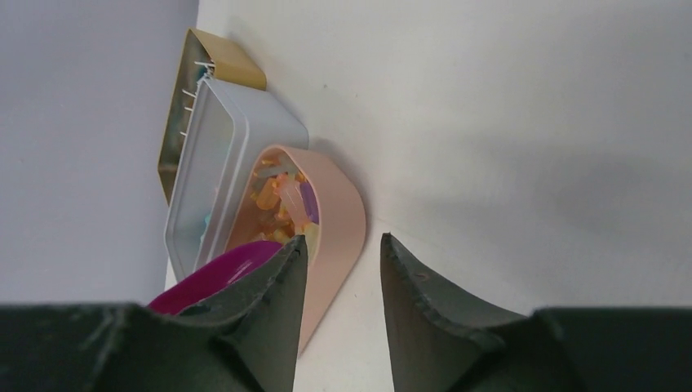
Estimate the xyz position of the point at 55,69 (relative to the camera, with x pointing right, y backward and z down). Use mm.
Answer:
(-398, -478, -178)

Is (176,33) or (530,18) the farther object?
(176,33)

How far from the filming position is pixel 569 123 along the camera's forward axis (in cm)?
14.7

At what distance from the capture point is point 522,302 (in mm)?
158

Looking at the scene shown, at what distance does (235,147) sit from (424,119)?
140 mm

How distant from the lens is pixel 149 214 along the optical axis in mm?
599

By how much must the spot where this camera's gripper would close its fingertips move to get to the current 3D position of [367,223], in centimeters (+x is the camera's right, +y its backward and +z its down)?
(1.5, -8.6, -0.2)

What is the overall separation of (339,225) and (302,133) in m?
0.10

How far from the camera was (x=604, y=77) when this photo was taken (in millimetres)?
138

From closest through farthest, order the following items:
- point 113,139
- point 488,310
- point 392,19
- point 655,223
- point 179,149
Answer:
point 488,310, point 655,223, point 392,19, point 179,149, point 113,139

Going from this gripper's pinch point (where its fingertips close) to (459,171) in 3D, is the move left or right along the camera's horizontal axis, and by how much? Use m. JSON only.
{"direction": "right", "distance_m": 0.061}

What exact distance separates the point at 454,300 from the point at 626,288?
0.10 meters

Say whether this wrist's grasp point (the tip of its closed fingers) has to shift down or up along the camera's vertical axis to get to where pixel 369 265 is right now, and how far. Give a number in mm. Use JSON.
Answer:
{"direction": "down", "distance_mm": 26}

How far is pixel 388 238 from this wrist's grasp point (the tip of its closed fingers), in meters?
0.02

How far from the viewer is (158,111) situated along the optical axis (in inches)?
22.07

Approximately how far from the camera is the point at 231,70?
32.2 centimetres

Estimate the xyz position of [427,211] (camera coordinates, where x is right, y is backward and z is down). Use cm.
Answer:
(4.6, -20.0, 0.7)

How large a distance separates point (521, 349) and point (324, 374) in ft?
0.84

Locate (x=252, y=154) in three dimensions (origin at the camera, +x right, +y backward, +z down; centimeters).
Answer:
(-7.2, -26.8, -3.4)

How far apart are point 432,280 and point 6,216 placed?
2.061 ft

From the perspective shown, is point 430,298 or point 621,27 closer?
point 430,298

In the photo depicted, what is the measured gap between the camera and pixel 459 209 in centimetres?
18.4

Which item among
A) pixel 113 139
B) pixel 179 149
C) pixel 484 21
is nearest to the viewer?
pixel 484 21

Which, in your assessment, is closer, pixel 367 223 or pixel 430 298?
pixel 430 298

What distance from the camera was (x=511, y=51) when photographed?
0.546ft

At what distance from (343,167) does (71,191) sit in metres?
0.49

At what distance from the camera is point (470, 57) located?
18.2cm
